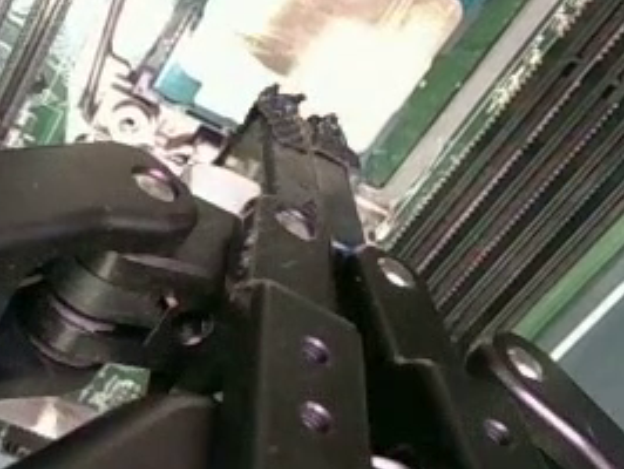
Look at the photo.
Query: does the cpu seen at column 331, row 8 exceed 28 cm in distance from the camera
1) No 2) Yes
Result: 1
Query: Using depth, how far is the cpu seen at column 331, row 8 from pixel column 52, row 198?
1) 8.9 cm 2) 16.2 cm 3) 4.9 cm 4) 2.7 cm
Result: 1
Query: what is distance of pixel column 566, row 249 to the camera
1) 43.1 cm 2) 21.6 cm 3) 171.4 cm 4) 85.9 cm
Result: 2
